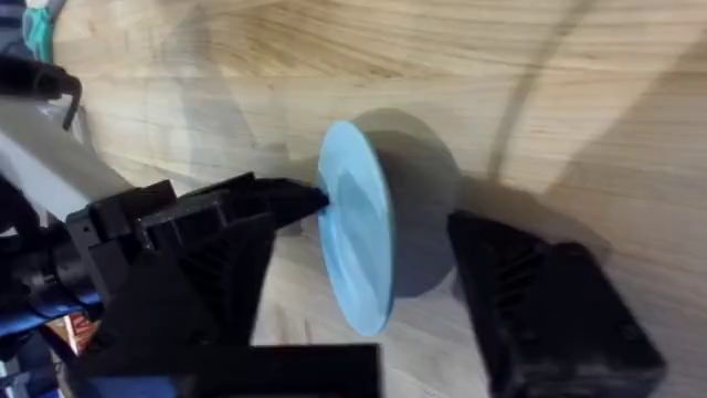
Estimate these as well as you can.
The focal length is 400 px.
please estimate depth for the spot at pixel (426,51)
19.7 cm
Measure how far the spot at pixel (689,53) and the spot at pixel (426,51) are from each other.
10.2 cm
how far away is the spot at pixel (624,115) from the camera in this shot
15.1 cm
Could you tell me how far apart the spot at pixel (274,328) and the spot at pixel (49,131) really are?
22.0 cm
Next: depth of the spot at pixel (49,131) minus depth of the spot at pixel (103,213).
4.1 cm
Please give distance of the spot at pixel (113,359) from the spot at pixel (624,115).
18.4 cm
